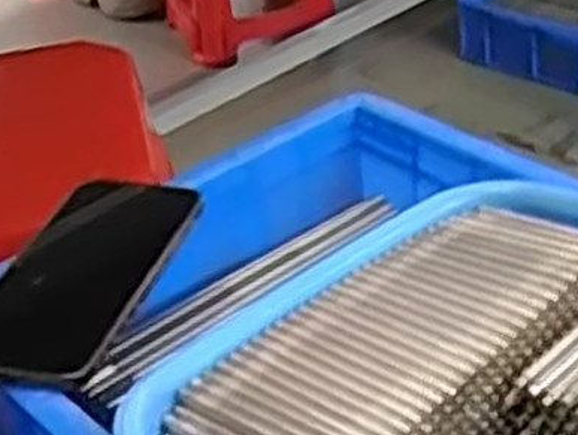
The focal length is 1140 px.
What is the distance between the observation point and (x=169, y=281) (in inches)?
25.85

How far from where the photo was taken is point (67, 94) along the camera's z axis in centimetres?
90.1

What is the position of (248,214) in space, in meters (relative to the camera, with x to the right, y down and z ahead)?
(-0.024, -0.001, 0.683)

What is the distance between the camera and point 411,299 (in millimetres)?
553

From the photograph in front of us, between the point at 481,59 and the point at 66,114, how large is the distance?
1.086 meters

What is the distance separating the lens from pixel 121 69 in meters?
0.903

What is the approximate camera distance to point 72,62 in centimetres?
91.6

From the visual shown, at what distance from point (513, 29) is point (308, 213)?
1189 millimetres

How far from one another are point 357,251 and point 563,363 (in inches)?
4.81

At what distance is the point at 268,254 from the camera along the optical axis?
0.706 meters

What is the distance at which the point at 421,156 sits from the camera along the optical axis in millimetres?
678

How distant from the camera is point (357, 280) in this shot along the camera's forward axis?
1.853 feet

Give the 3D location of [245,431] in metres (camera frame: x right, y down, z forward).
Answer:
(-0.018, 0.090, 0.477)

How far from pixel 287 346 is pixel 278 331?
12mm

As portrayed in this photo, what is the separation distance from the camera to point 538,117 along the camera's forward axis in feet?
5.785

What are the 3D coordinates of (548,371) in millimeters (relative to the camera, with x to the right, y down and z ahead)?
(119, 70, 517)

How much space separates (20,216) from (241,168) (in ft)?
0.481

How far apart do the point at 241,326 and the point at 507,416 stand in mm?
131
